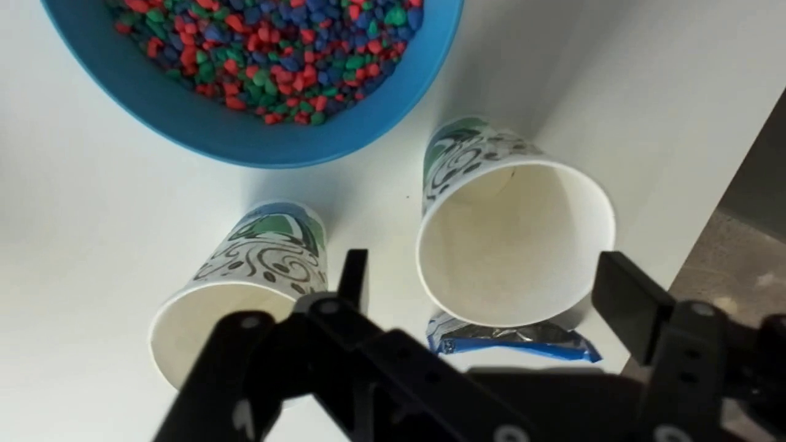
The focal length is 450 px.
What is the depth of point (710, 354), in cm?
9.1
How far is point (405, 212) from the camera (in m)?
0.313
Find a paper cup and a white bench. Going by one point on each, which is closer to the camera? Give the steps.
Paper cup: at (513, 228), depth ≈ 26.8 cm
White bench: at (74, 202), depth ≈ 29.7 cm
Comparison: 26.8 < 29.7
Closer to the camera: paper cup
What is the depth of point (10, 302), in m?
0.335
